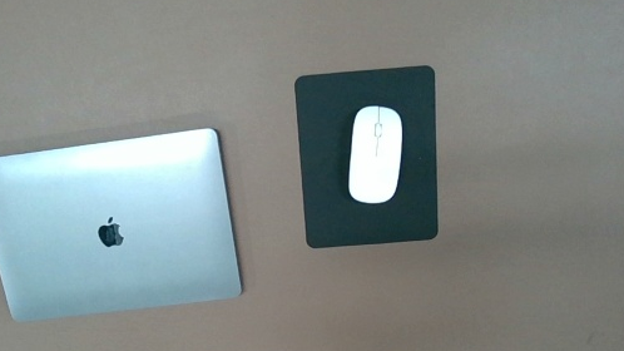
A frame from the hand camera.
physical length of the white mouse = 11.1 cm
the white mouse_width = 5.7 cm
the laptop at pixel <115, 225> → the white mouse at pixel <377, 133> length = 33.7 cm
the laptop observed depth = 60.3 cm
